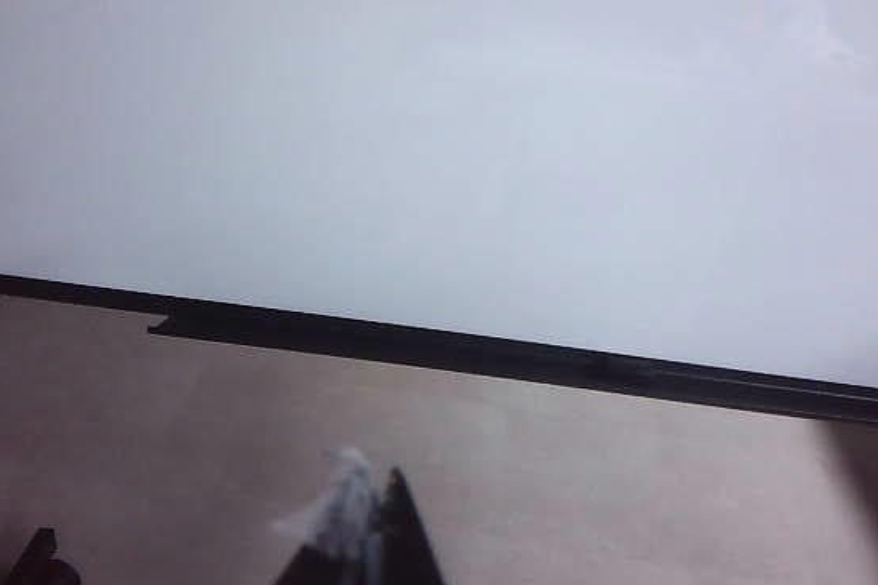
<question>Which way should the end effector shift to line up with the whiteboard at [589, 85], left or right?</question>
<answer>right</answer>
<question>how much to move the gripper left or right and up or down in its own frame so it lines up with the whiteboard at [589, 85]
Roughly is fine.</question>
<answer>right 9 centimetres, down 7 centimetres</answer>
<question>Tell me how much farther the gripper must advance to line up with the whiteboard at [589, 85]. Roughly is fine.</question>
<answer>approx. 35 centimetres</answer>
